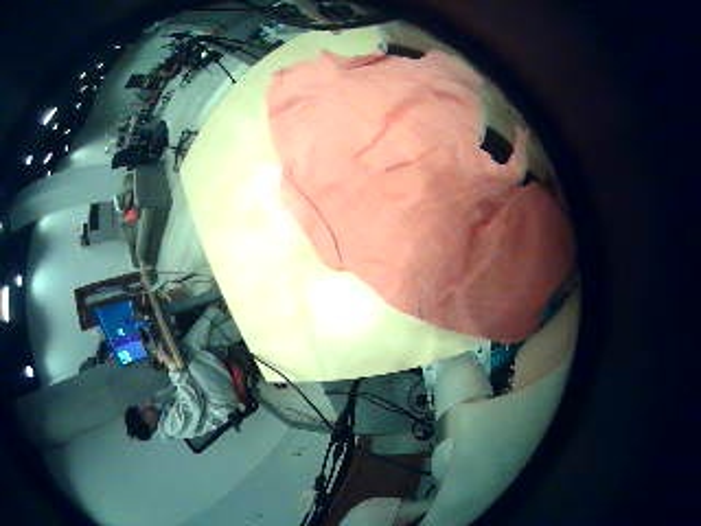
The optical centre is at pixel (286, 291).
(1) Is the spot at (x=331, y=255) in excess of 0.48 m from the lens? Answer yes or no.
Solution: no
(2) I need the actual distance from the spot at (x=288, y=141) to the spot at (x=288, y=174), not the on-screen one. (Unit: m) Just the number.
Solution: 0.056
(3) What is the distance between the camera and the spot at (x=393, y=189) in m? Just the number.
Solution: 0.158
